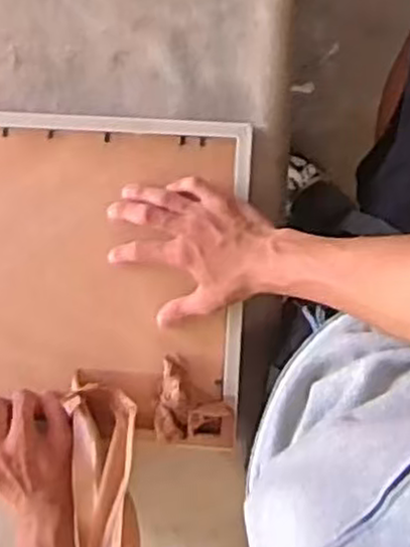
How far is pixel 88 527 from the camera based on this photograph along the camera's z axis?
0.64 meters

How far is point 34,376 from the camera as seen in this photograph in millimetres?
705

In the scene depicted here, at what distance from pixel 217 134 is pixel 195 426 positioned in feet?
0.87

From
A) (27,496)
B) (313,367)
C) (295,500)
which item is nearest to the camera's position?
(295,500)

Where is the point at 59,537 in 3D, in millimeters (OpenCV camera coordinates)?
(-123, 221, 642)

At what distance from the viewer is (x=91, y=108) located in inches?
26.87

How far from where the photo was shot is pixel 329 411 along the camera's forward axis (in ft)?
1.65

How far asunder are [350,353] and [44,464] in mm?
301

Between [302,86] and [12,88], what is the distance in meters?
0.81

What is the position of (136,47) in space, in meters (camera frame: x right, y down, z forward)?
(-0.064, -0.211, 0.674)

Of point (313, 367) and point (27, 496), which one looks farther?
point (27, 496)

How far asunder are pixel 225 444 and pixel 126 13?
0.41 meters

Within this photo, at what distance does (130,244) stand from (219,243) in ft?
0.27

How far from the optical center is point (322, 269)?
1.836ft

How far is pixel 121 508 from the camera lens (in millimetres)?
632

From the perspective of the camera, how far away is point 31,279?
2.286 feet

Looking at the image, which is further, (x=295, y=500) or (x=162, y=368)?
(x=162, y=368)

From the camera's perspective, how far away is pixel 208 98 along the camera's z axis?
678mm

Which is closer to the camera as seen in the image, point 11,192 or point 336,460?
point 336,460

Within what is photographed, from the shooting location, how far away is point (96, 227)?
688 mm

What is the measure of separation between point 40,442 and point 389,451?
38.9 centimetres

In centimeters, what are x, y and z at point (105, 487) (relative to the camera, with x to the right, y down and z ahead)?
(-8.6, 18.2, 64.9)

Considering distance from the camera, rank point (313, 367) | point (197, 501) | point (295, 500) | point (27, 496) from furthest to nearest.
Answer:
point (197, 501), point (27, 496), point (313, 367), point (295, 500)
